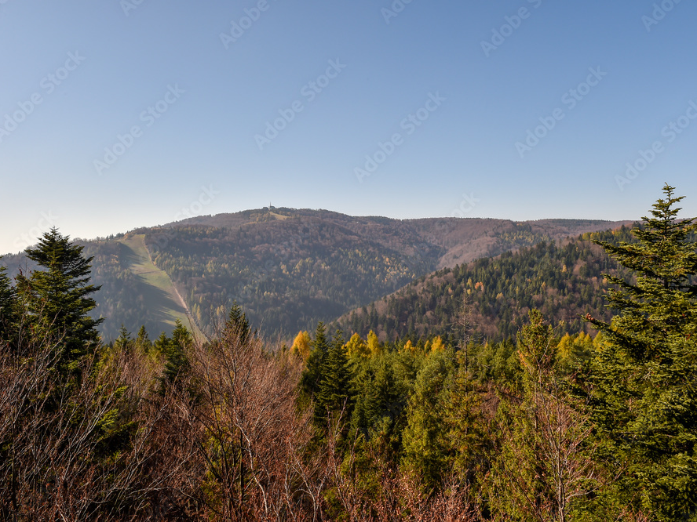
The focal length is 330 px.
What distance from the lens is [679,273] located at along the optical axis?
10143 mm

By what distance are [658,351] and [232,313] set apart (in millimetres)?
25590

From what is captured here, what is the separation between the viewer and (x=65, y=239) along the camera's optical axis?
656 inches

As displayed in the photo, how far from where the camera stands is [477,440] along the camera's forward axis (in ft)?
66.7

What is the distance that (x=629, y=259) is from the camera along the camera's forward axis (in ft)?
37.4

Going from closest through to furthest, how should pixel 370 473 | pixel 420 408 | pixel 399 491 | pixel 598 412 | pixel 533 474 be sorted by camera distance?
pixel 399 491, pixel 598 412, pixel 533 474, pixel 370 473, pixel 420 408

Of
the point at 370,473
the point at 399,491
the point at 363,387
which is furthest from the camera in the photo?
the point at 363,387

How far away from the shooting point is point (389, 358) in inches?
1643

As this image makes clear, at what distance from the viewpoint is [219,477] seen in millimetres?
9880

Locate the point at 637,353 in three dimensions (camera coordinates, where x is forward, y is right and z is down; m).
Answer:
(10.80, 9.32, 2.99)

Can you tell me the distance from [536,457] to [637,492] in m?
2.83

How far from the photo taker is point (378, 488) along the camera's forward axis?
13803mm

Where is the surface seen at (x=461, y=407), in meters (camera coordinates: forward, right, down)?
(20.61, 7.00, 9.15)

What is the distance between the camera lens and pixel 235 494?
376 inches

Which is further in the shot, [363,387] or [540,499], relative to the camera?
[363,387]

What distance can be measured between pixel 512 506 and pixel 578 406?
6.60 m

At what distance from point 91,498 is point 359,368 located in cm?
3174

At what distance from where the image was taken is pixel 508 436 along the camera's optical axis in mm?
14773

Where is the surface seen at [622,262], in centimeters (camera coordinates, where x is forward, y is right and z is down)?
(1173, 957, 9)

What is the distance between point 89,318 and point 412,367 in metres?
31.3

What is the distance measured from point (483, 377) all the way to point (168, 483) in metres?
29.0

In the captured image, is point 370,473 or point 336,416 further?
point 336,416
